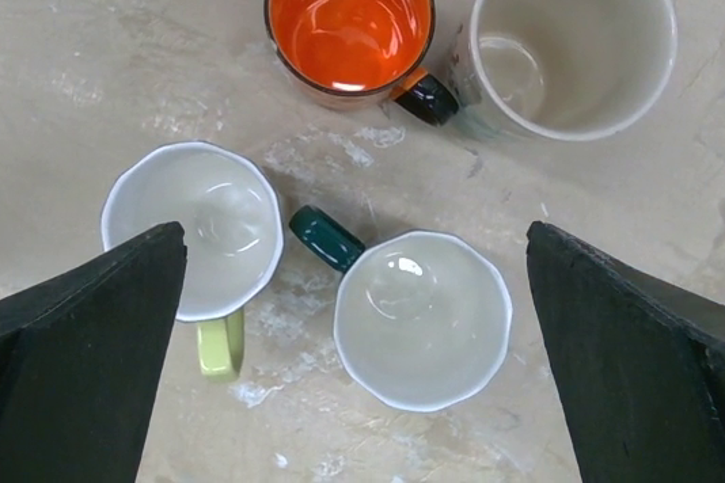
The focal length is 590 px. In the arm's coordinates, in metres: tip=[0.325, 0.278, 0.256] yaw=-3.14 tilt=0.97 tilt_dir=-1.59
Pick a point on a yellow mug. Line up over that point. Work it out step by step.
Yellow mug: pixel (194, 185)
Where the gripper would land: (347, 263)
Offset right in the image ~ -0.074 m
Offset up in the image ~ 0.037 m
Image right, in the arm's axes = (cos(yaw), sin(yaw)) = (cos(-3.14), sin(-3.14)) = (-1.000, -0.002)
Image up, in the arm's axes = (-sin(yaw), cos(yaw)) = (0.002, -1.000)
Move = offset right * image right + offset up * image up = -0.074 * (-1.000, -0.002) + 0.037 * (0.002, -1.000) = (0.074, -0.037) m
Target = tip + move = (0.325, 0.278) + (0.074, -0.037) = (0.399, 0.241) m
Distance to move = sqrt(0.074**2 + (-0.037)**2) = 0.083 m
Already lined up (within 0.02 m)? 0.083 >= 0.02, so no
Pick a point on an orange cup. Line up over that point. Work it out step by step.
Orange cup: pixel (350, 14)
Where the gripper would land: (347, 263)
Offset right in the image ~ 0.002 m
Offset up in the image ~ 0.158 m
Image right, in the arm's axes = (cos(yaw), sin(yaw)) = (cos(-3.14), sin(-3.14)) = (-1.000, -0.002)
Image up, in the arm's axes = (-sin(yaw), cos(yaw)) = (0.002, -1.000)
Move = offset right * image right + offset up * image up = 0.002 * (-1.000, -0.002) + 0.158 * (0.002, -1.000) = (-0.002, -0.158) m
Target = tip + move = (0.325, 0.278) + (-0.002, -0.158) = (0.323, 0.120) m
Distance to move = sqrt((-0.002)**2 + (-0.158)**2) = 0.158 m
Already lined up (within 0.02 m)? 0.158 >= 0.02, so no
